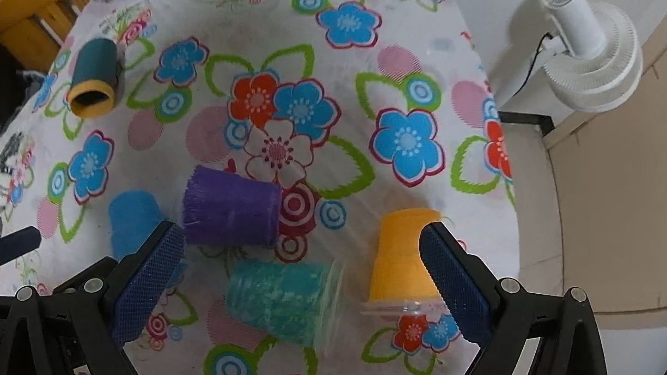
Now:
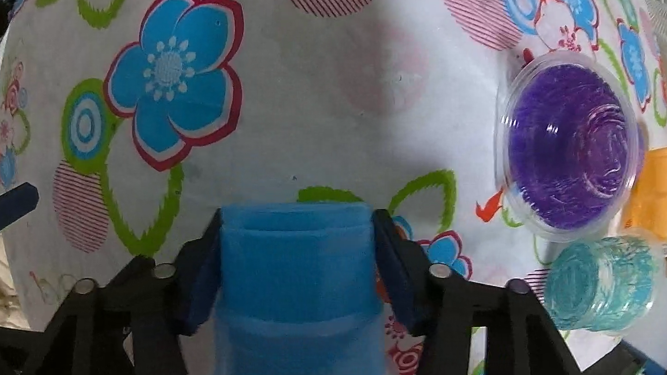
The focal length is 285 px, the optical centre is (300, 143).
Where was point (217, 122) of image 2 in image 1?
[99, 189]
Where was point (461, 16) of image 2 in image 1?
[192, 146]
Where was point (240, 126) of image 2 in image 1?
[106, 191]
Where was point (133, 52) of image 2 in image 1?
[79, 156]
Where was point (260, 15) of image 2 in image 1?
[119, 148]
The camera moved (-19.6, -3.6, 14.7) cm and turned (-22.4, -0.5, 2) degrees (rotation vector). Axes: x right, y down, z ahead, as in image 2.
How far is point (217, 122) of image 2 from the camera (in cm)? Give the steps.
In image 1: (99, 189)
Lens distortion: too large to triangulate
Depth by eye ≈ 12.8 cm
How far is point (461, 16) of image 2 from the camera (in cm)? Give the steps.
In image 1: (192, 146)
Lens distortion: too large to triangulate
Depth by eye ≈ 11.9 cm
